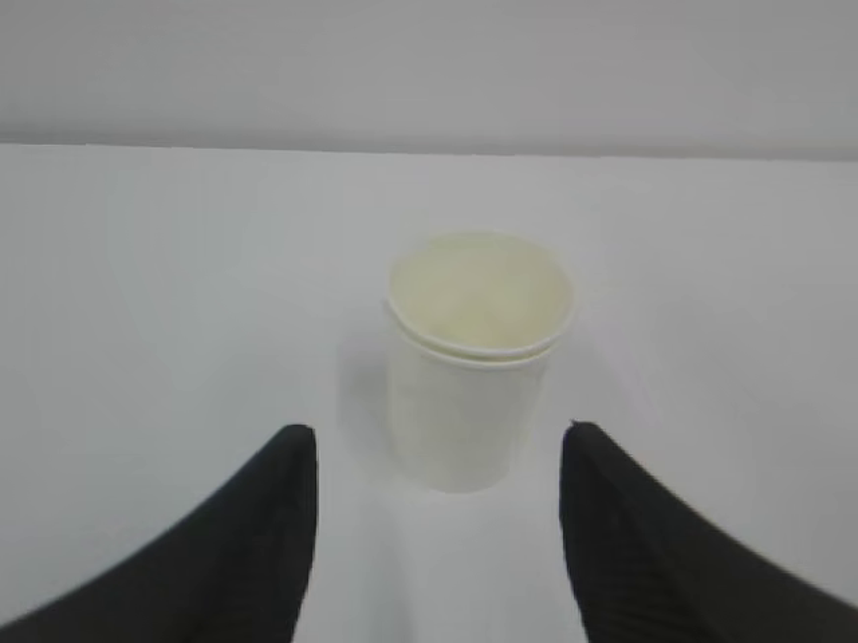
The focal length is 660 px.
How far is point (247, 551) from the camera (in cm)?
8.0
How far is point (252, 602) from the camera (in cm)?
8.2
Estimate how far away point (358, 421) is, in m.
0.284
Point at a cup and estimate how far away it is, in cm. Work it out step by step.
Pixel: (477, 300)
Edge pixels: (479, 232), (479, 488)
Apparent size = 488 - 232 = 256 px
Real size ~ 10.0 cm
Depth = focal length * real size / apparent size = 660 * 10.0 / 256 = 25.8 cm
